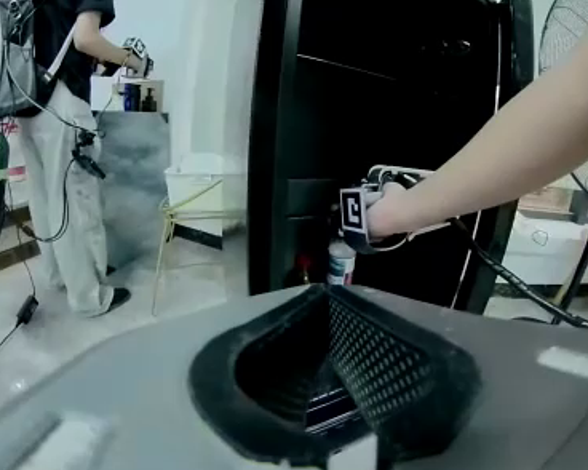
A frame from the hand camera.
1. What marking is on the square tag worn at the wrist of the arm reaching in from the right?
A blocky black-and-white pattern
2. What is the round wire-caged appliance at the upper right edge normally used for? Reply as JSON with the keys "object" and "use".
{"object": "fan", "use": "moving air to cool people or a room"}
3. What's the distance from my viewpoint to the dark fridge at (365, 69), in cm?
27.9 cm
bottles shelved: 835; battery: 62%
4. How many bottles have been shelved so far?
835 bottles
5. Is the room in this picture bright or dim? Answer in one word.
Bright
